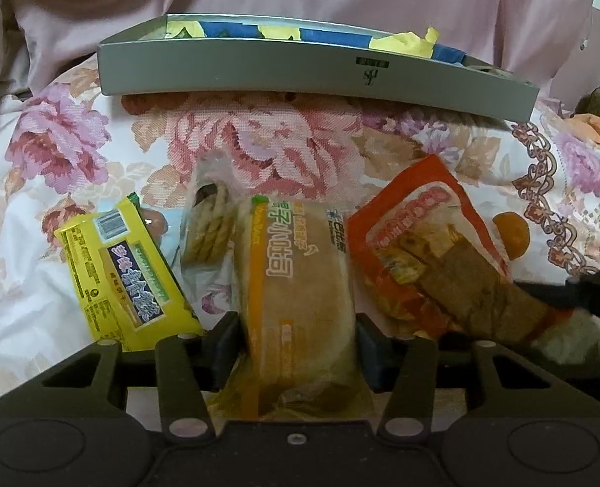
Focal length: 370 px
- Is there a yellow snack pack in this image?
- yes
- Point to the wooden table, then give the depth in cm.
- no wooden table visible
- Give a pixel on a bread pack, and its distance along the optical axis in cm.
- [298, 283], 13.7 centimetres
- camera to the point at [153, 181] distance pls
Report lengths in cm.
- approx. 25.1 centimetres
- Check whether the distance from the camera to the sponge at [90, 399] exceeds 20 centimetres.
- sponge not found
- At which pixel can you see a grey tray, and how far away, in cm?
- [293, 72], 21.7 centimetres
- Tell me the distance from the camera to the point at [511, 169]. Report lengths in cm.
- approx. 28.9 centimetres
